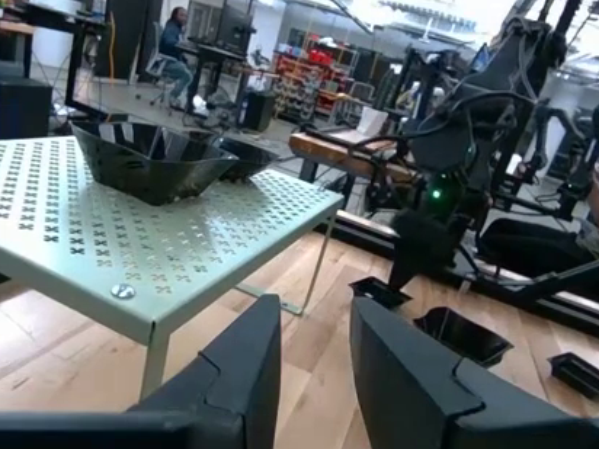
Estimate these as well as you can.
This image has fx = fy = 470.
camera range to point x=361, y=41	454 centimeters
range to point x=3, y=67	288 centimeters
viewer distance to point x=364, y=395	9 centimeters
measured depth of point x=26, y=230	21 centimeters
